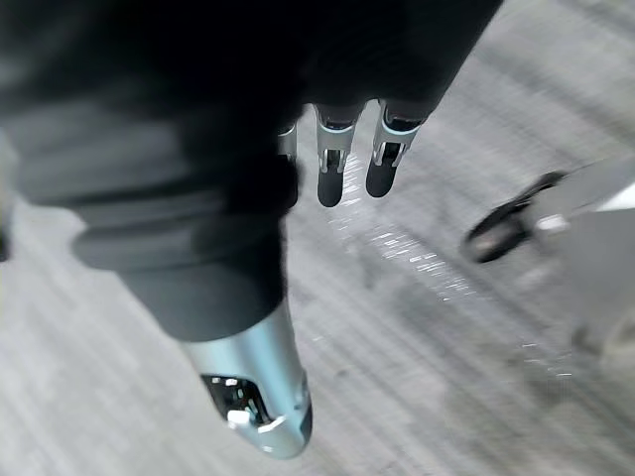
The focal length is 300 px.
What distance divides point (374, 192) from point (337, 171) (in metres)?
0.031

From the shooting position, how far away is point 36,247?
0.890 m

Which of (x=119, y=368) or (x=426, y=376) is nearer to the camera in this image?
(x=426, y=376)

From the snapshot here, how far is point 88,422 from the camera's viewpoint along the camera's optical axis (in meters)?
0.898

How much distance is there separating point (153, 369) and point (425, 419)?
661mm

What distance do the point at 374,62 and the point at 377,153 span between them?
0.080m

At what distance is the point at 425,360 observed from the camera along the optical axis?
1.875 ft

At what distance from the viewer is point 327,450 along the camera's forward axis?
638mm

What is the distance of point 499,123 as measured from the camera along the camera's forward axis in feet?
1.779

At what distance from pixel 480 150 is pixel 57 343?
1.229 metres

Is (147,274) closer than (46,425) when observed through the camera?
Yes

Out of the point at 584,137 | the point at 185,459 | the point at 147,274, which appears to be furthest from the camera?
the point at 185,459

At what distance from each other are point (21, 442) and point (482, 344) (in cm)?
154.0

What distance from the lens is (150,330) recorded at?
773mm

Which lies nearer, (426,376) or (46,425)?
(426,376)

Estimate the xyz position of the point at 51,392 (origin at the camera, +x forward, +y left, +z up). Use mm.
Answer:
(946, 829, -450)

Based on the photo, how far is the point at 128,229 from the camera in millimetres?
56

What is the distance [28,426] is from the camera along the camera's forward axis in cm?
101.9

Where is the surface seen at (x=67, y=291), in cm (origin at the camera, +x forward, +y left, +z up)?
(86.4, 70.2, -11.6)

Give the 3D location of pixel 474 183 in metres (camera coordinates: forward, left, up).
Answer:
(0.558, -0.300, 0.123)

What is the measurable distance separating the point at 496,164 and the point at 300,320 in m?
0.480

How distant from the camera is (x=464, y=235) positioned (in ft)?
1.835

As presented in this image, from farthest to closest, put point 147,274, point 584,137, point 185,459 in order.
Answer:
point 185,459, point 584,137, point 147,274
